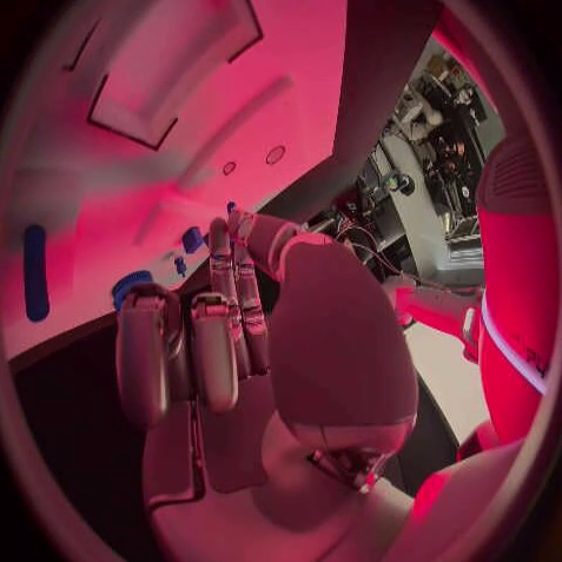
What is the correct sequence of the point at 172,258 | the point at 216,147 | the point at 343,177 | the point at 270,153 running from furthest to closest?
the point at 343,177, the point at 172,258, the point at 270,153, the point at 216,147

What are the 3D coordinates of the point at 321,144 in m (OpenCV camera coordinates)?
(0.054, -0.147, 0.180)

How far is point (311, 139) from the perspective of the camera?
0.525 ft

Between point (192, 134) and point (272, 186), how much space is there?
14.4 centimetres

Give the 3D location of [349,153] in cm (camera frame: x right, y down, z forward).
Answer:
(13.5, -20.0, 25.7)

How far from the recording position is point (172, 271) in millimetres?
234

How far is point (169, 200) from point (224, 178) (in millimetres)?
54

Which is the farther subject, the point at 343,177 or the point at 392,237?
the point at 392,237

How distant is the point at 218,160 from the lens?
11.0 centimetres

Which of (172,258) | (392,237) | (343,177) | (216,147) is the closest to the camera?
(216,147)

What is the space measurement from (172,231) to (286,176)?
6.32 inches

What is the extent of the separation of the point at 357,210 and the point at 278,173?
19.46 inches

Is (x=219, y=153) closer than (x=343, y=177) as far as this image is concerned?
Yes

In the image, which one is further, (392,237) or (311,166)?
(392,237)

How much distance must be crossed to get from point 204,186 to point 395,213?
166.6 cm

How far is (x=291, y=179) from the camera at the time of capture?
0.741ft

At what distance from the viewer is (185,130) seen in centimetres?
7.1

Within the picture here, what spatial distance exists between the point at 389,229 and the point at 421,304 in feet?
3.848

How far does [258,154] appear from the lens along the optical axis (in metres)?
0.133

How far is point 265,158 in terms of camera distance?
144 millimetres

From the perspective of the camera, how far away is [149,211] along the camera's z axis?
10.2 centimetres

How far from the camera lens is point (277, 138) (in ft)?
0.418

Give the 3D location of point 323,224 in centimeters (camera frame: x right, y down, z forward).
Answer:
(41.2, -43.8, 147.0)
